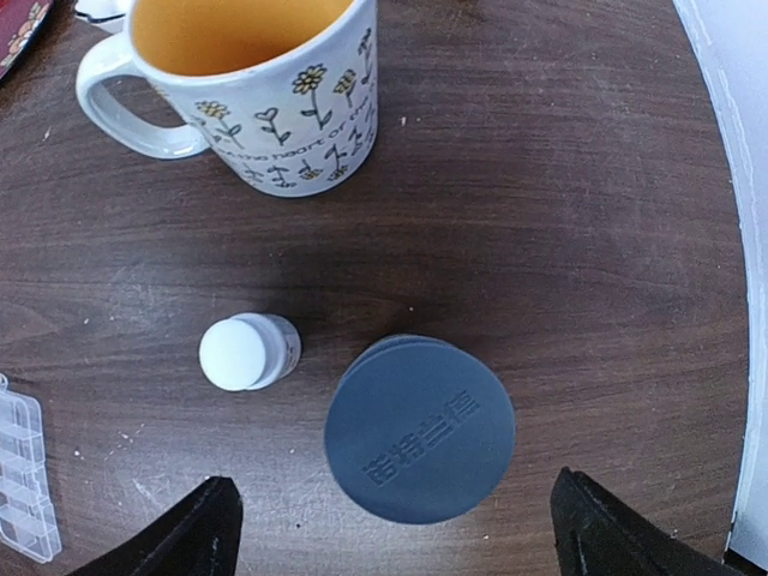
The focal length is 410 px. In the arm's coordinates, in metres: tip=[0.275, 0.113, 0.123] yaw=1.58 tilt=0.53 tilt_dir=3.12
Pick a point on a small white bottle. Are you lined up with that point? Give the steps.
Small white bottle: pixel (249, 351)
Where the gripper would land: (396, 494)
Gap right in the image ≈ -0.055 m
Gap up in the image ≈ 0.037 m
Image right, in the arm's axes = (cos(yaw), sin(yaw)) = (cos(1.58), sin(1.58)) = (-0.009, 1.000)
Image up, in the arm's axes = (-sin(yaw), cos(yaw)) = (-1.000, -0.009)
Move = gap right × image right + gap up × image up = -0.055 × (-0.009, 1.000) + 0.037 × (-1.000, -0.009) = (-0.037, -0.055) m
Goal = tip + move = (0.275, 0.113) + (-0.037, -0.055) = (0.238, 0.058) m
Length of the move = √((-0.037)² + (-0.055)²) = 0.066 m
Lined up (within 0.02 m)? 0.066 ≥ 0.02, so no
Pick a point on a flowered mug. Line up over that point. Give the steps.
Flowered mug: pixel (289, 120)
Where the gripper would land: (396, 494)
Gap right in the image ≈ -0.033 m
Gap up in the image ≈ 0.114 m
Image right, in the arm's axes = (cos(yaw), sin(yaw)) = (cos(1.58), sin(1.58)) = (-0.009, 1.000)
Image up, in the arm's axes = (-sin(yaw), cos(yaw)) = (-1.000, -0.009)
Move = gap right × image right + gap up × image up = -0.033 × (-0.009, 1.000) + 0.114 × (-1.000, -0.009) = (-0.114, -0.034) m
Goal = tip + move = (0.275, 0.113) + (-0.114, -0.034) = (0.161, 0.079) m
Length of the move = √((-0.114)² + (-0.034)²) = 0.119 m
Lined up already (within 0.02 m)? 0.119 ≥ 0.02, so no
